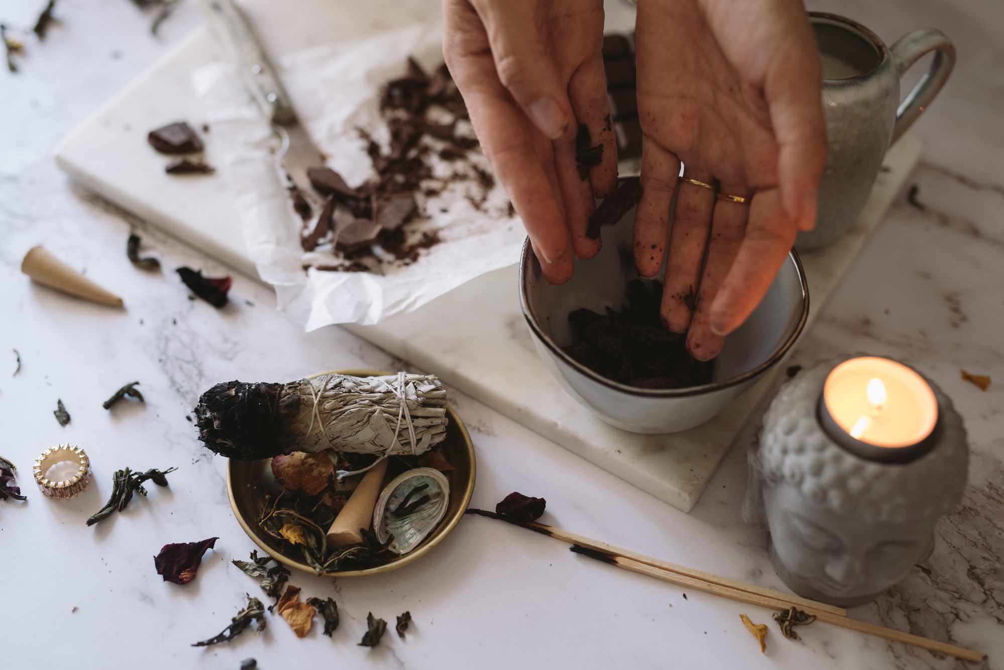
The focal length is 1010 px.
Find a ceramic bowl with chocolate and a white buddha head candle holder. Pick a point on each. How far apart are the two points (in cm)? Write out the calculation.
Ceramic bowl with chocolate: at (637, 345), depth ≈ 45.6 cm
White buddha head candle holder: at (853, 477), depth ≈ 35.1 cm
Difference across the image ≈ 7.6 cm
Depth difference = 45.6 − 35.1 = 10.5 cm
Straight-line distance = √(difference across the image² + depth difference²) = √(7.6² + 10.5²) = 13.0 cm
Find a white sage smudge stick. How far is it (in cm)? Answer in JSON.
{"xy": [323, 416], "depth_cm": 42.7}
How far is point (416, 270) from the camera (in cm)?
51.2
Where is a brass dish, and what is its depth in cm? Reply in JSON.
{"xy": [261, 478], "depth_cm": 44.6}
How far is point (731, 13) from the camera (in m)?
0.403
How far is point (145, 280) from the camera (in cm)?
52.2
